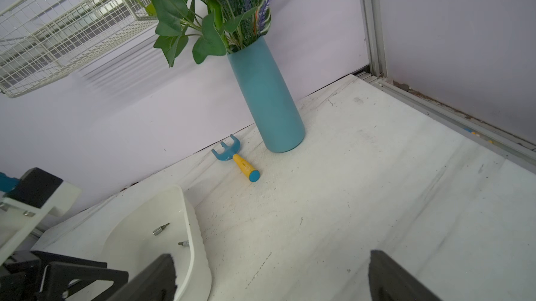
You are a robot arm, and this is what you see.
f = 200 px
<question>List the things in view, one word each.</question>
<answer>vase, leaves, fork, basin, rack, table, wall, gripper</answer>
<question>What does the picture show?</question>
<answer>A pale marbled surface holds a teal vase with greenery, a small blue and yellow fork-like tool and a white basin, with a white wire rack above and dark gripper parts at the lower edge.</answer>
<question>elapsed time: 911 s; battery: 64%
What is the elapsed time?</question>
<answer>The elapsed time is 911 s.</answer>
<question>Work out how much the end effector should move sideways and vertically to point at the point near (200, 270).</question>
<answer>9.4 centimeters to the left, then 16.9 centimeters down</answer>
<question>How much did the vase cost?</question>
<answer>The photo can't show what the vase cost.</answer>
